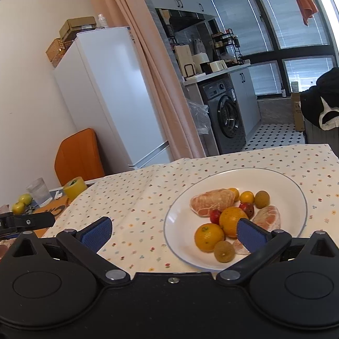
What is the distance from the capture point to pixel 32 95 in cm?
108.4

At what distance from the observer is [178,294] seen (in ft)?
0.158

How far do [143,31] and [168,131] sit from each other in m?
0.723

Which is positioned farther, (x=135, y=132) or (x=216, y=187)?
(x=135, y=132)

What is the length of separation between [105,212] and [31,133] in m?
1.128

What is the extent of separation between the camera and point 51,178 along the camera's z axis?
4.102 ft

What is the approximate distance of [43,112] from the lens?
116.7 cm

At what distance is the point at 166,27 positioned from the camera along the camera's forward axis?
4.376 ft

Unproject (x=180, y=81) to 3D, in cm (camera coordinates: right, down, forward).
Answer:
(8.8, -69.0, 141.7)

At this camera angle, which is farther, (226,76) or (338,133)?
(226,76)

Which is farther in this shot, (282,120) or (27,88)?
(282,120)

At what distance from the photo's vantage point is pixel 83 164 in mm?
1201

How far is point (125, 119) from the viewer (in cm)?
107.0

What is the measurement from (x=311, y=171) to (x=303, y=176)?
2.4 centimetres

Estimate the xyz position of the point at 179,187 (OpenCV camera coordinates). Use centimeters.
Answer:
(2.3, 4.0, 43.2)

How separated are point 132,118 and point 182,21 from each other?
4.586 ft

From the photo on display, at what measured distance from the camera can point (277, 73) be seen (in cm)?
207.6
